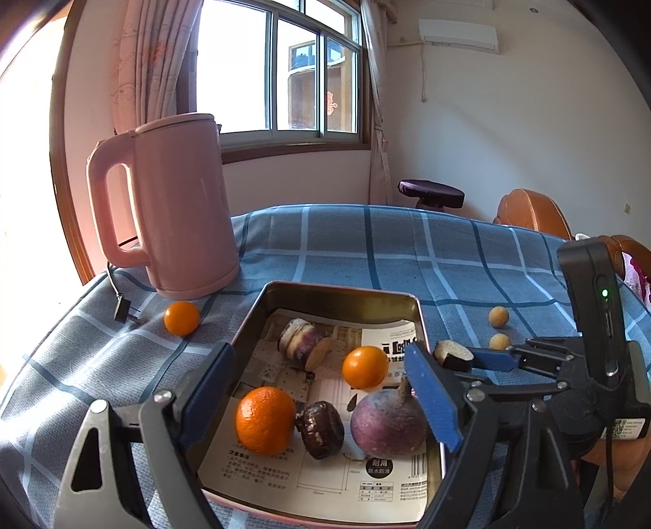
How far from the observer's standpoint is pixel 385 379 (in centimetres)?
19.6

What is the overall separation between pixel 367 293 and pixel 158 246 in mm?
249

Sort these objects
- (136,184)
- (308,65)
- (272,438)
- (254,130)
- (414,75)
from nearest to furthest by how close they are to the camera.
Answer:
(272,438) < (136,184) < (254,130) < (308,65) < (414,75)

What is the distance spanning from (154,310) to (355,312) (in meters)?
0.25

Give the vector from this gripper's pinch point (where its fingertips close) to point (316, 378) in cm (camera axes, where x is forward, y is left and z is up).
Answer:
(7.0, 0.1, -5.1)

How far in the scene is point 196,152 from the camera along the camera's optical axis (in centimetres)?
23.6

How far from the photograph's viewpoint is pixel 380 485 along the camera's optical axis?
11.8cm

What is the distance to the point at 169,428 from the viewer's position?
0.187 feet

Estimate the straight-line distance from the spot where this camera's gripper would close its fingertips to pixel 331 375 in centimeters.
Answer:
8.8

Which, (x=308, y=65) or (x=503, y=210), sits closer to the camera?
(x=308, y=65)

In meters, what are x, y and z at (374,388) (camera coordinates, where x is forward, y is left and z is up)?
(0.189, -0.046, -0.092)

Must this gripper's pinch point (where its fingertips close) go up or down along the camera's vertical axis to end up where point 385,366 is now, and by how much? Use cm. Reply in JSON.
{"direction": "down", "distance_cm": 3.5}

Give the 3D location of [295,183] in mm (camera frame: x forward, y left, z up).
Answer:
(1473, 145, 594)

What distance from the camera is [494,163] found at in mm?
1751

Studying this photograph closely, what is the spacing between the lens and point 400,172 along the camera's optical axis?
2348 millimetres

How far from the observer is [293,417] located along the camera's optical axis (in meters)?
0.14

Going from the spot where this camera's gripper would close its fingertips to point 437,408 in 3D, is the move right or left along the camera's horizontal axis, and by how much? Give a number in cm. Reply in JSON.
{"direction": "right", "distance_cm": 4.4}

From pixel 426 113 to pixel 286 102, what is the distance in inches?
58.73

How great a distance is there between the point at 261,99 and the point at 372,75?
125.7 centimetres

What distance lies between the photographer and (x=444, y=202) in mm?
1813

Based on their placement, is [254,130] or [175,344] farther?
[254,130]

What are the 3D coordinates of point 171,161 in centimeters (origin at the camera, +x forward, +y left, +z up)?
(21.8, 16.3, 12.9)

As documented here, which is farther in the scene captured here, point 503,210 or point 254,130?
point 503,210

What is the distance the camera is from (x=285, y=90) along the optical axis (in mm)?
1243

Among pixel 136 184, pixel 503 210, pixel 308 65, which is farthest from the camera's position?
pixel 503 210

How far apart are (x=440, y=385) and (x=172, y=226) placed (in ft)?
0.97

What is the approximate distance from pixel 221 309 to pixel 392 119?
8.611ft
